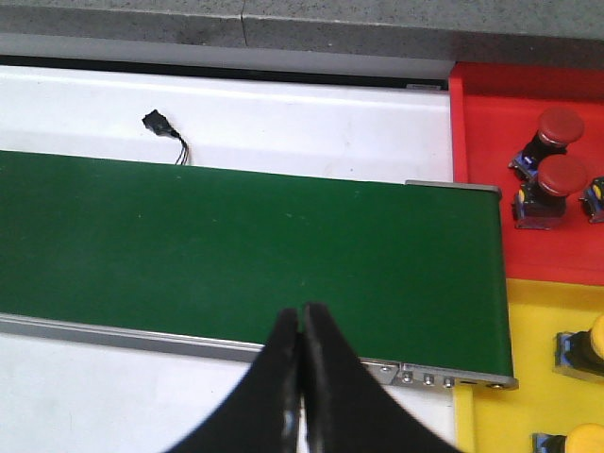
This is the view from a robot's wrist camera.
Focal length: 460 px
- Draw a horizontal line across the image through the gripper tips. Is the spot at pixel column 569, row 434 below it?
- yes
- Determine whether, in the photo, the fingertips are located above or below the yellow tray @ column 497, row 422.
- above
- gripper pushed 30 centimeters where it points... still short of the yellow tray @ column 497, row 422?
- no
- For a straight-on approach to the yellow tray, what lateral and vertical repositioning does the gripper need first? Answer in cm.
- right 14.9 centimeters; down 20.1 centimeters
